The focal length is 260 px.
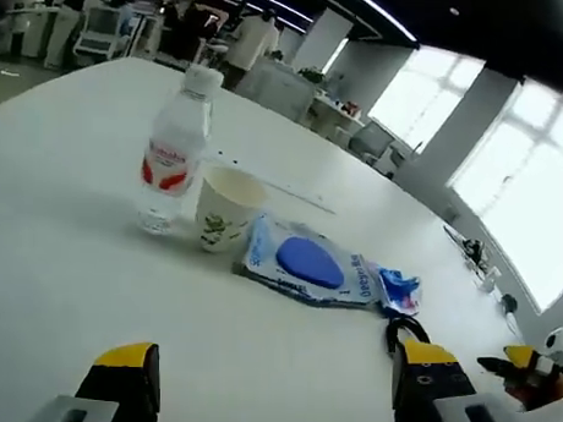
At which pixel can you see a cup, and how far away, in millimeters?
(223, 208), 245 millimeters

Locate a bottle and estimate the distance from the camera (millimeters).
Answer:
(175, 149), 203 millimeters

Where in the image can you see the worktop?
(23, 246)

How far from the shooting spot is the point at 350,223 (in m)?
0.55

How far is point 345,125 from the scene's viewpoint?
134.01 inches

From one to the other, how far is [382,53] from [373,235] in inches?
222.60

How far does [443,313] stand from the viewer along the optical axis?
1.610ft

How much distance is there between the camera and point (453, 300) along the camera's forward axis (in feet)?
1.91

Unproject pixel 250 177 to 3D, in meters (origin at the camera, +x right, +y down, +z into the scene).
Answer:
(-0.036, -0.038, 0.293)

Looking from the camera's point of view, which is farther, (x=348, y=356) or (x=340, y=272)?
(x=340, y=272)

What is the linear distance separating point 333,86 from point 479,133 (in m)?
4.14

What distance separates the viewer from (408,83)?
3620 mm

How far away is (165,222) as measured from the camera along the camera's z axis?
0.26 meters

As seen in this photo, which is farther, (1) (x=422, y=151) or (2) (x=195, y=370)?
(1) (x=422, y=151)

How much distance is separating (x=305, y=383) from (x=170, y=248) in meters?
0.20

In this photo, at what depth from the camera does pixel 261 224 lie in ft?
1.13

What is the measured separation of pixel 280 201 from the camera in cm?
46.3

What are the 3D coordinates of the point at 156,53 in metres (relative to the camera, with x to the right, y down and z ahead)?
(-1.175, -1.536, 1.919)

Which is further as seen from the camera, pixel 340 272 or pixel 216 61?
pixel 216 61

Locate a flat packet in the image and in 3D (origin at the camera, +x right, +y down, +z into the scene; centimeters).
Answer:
[309, 266], at (3.7, 7.4, 34.1)

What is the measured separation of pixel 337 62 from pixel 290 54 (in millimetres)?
1142

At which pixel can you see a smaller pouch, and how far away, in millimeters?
(398, 289), 397 millimeters
